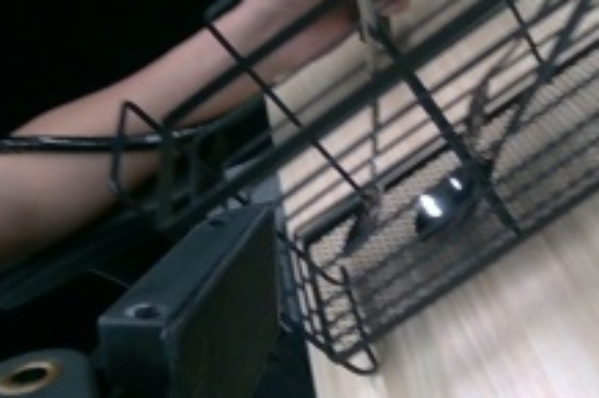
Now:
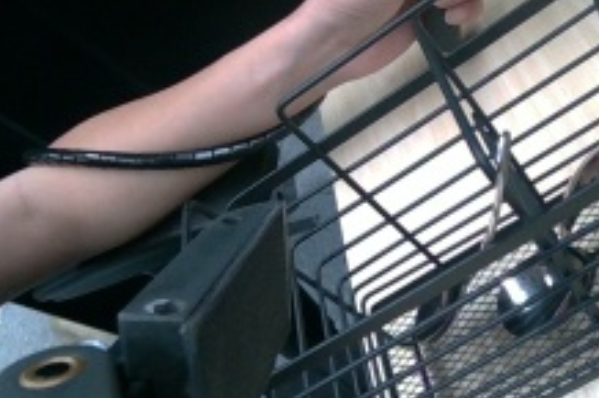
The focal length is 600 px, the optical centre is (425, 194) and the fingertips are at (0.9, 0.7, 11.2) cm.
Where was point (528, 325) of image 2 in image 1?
[442, 234]
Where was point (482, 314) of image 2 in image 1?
[402, 234]
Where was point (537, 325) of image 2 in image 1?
[449, 232]
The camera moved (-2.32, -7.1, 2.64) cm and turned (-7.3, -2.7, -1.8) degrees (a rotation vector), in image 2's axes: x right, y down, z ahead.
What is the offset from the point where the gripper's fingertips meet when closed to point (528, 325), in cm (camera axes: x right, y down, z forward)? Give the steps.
Same point in image 1: (442, 234)
Lens distortion: small
Corrected for the turn = (442, 234) rotated by (7.3, 2.7, 1.8) degrees = (470, 158)
Disparity in y = 158 − 325 = -167 px
Pixels from centre = 158 − 194 = -36 px
Depth = (focal length × move down − pixels from centre × move ahead) / disparity = (600 × (-7.1) − (-36) × 2.64) / (-167) = (-4260 − (-95.04)) / (-167) = -4164.96 / (-167) = 24.9 cm
Right of the camera = (x − centre x) × depth / focal length = (528 − 425) × 24.9 / 600 = 4.3 cm
Down from the camera = (y − centre y) × depth / focal length = (325 − 194) × 24.9 / 600 = 5.4 cm
From the fingertips = (right, down, depth) − fingertips = (4.3, 5.4, 24.9) − (0.9, 0.7, 11.2) = (3.4, 4.7, 13.7) cm
If I closed now, would that point be between the fingertips? no
